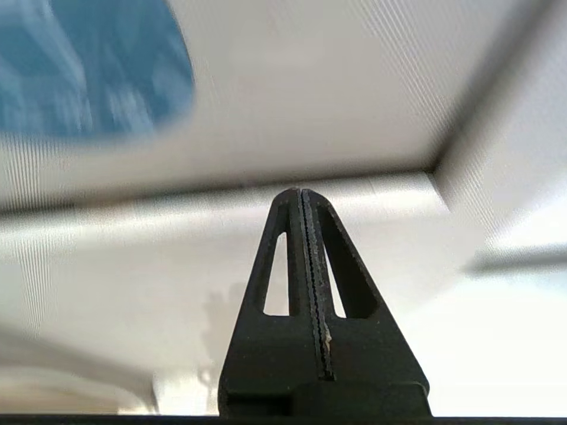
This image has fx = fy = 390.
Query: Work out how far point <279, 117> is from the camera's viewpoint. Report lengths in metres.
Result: 0.145 m
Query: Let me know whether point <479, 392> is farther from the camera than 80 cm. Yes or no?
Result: no
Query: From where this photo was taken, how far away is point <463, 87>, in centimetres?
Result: 14.3 cm
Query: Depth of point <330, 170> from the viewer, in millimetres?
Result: 178 mm
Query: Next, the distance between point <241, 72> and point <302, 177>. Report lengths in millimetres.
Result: 66 mm
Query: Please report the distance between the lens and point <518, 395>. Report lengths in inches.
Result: 24.6 in
